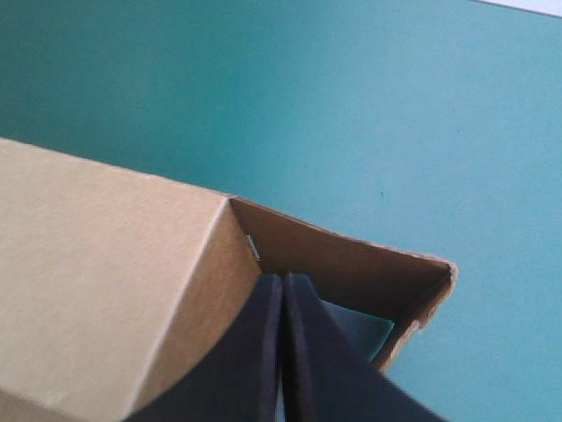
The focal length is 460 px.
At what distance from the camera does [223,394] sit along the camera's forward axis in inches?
2.72

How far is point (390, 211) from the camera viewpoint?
0.389 m

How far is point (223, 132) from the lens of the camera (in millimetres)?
428

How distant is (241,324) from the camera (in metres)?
0.093

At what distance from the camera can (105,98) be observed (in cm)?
45.3

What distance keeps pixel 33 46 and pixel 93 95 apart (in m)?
0.098

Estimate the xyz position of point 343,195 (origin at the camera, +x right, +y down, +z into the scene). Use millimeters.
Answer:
(54, -13, 398)

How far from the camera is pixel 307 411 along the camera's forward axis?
66mm

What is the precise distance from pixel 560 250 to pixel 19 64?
0.537 metres

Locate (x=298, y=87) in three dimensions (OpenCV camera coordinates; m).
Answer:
(0.017, -0.118, 0.433)

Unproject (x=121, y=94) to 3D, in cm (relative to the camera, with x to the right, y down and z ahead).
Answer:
(-15.9, -11.6, 45.2)

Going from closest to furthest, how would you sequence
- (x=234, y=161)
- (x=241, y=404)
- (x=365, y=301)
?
1. (x=241, y=404)
2. (x=365, y=301)
3. (x=234, y=161)

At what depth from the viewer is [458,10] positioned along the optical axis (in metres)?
0.437

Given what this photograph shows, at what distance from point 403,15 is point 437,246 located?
230mm

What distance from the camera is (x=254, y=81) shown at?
1.444 ft

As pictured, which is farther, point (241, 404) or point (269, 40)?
point (269, 40)

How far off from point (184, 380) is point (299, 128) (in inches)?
14.33

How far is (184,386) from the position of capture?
7.2cm

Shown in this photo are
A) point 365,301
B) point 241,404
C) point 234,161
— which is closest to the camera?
point 241,404

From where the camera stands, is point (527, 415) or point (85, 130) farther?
point (85, 130)

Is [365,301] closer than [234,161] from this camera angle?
Yes

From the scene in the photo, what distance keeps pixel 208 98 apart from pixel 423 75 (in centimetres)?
20.3

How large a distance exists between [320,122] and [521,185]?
0.579ft
